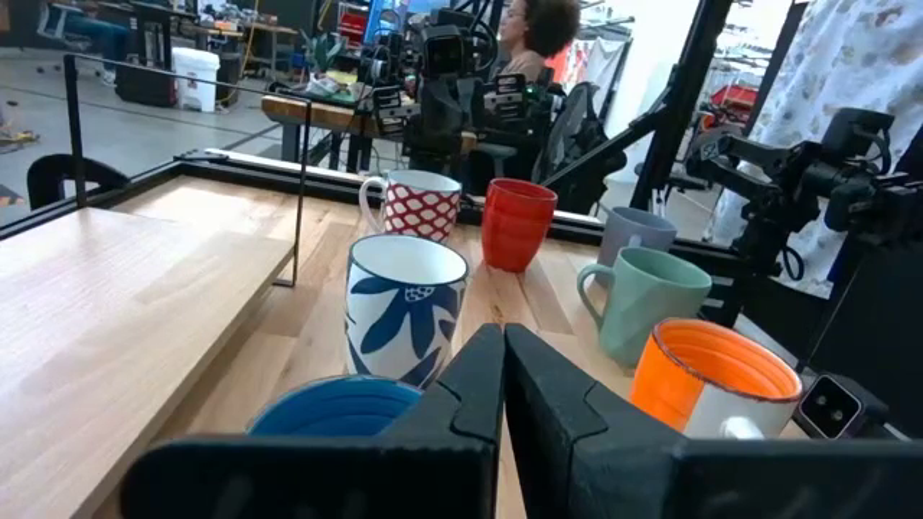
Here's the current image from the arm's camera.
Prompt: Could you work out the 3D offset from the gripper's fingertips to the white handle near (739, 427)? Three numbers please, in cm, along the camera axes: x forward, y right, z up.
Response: (14.3, 14.0, -7.0)

